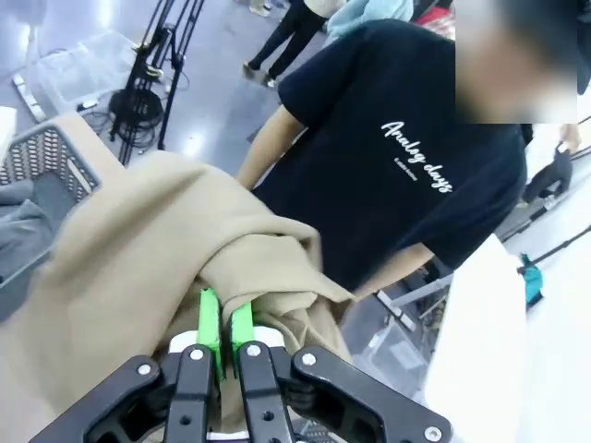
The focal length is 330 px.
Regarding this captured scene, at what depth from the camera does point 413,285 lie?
2354mm

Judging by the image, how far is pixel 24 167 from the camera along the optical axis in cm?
47.5

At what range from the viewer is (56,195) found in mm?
537

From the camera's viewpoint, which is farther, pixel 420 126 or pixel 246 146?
pixel 246 146

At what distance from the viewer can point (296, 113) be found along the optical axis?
593 millimetres

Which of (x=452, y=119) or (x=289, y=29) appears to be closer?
(x=452, y=119)

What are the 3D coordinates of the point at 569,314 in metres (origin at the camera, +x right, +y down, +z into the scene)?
(1.792, 0.549, 1.620)

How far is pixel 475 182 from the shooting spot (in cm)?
49.9

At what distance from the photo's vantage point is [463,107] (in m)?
0.445

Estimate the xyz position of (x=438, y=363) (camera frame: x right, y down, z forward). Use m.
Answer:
(0.422, 0.391, 0.876)

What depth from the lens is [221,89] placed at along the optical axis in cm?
241.2

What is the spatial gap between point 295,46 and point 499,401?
2828mm

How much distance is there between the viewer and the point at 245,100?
2.498 metres

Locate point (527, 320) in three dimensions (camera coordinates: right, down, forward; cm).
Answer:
(166.6, 64.8, 194.0)

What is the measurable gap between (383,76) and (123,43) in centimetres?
231.1

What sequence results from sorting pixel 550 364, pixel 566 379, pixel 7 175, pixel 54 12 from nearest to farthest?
pixel 7 175 < pixel 566 379 < pixel 550 364 < pixel 54 12

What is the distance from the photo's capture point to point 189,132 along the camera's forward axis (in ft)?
6.626

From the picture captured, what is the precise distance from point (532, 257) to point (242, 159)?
237.3cm

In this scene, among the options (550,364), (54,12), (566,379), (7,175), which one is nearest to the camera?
(7,175)

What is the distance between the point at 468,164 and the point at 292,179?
1.088ft

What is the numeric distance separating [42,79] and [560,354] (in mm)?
3547

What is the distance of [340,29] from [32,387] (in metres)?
1.911

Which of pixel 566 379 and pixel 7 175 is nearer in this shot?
pixel 7 175
